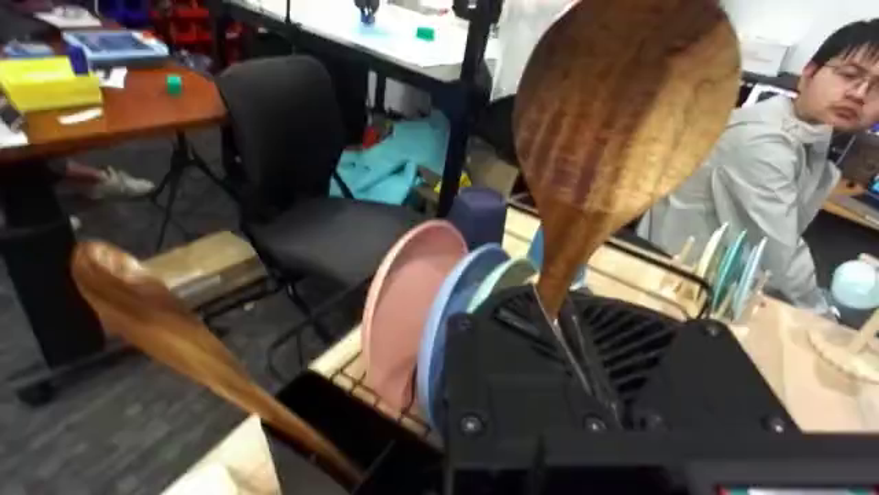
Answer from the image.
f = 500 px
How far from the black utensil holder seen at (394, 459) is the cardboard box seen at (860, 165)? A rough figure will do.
209 centimeters.

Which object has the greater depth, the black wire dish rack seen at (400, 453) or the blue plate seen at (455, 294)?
The blue plate.

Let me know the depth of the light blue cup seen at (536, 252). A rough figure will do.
61 centimeters.

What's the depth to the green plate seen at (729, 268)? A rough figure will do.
62 centimeters.

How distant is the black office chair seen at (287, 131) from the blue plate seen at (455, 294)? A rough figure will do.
113 centimeters.

